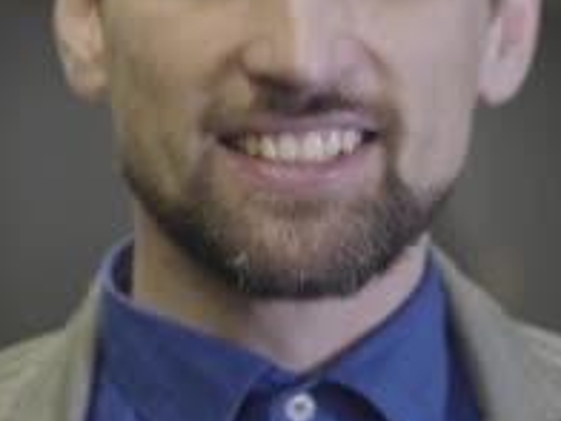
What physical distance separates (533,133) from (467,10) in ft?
19.8

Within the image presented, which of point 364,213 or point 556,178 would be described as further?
point 556,178

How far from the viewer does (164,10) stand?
1218 millimetres

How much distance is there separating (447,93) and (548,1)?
19.8 ft

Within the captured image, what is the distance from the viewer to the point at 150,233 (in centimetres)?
132

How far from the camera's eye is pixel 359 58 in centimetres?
120

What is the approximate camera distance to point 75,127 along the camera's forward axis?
6757 millimetres

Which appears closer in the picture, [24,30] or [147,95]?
[147,95]

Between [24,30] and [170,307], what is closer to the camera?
[170,307]

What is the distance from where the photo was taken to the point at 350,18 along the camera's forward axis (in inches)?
47.1

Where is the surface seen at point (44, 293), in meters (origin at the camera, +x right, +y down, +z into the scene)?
(-1.01, 0.36, 7.32)

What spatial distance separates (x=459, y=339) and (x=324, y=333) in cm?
14

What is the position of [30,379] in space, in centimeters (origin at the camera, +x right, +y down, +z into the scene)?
(-20, 14, 138)

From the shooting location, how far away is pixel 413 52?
4.00ft

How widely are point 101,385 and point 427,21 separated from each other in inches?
15.7

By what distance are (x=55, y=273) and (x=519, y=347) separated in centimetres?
581

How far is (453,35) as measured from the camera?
1.24 metres

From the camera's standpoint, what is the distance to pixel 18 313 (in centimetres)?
710

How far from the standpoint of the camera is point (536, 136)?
7214 mm

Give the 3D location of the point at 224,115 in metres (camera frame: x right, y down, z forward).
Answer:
(-0.04, -0.07, 1.19)

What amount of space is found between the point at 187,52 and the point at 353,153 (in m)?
0.14
